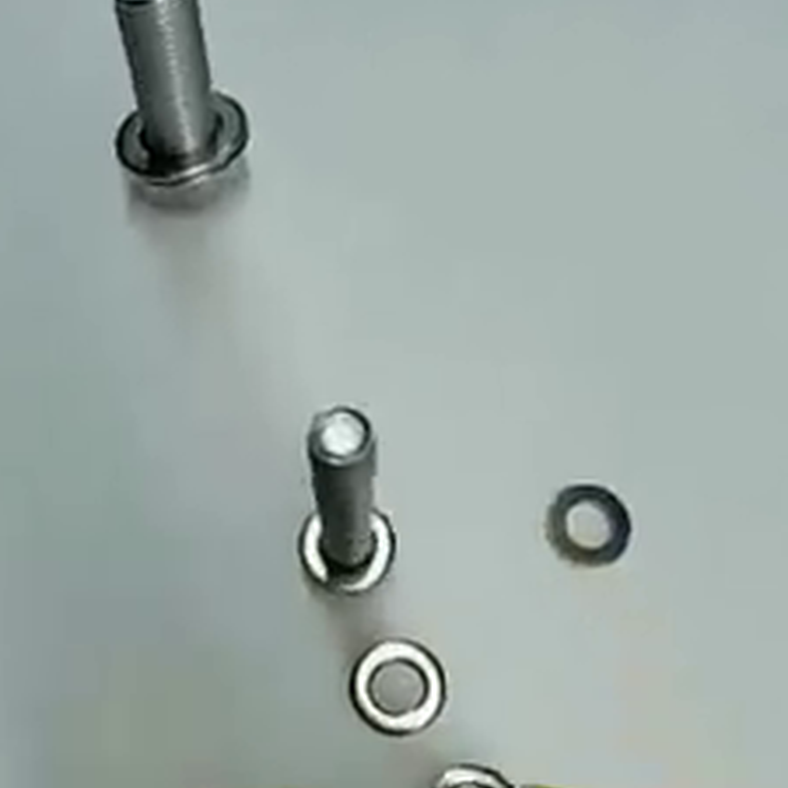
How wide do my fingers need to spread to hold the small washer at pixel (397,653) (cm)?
1.8 cm
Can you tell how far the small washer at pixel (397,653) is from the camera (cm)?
14.8 cm
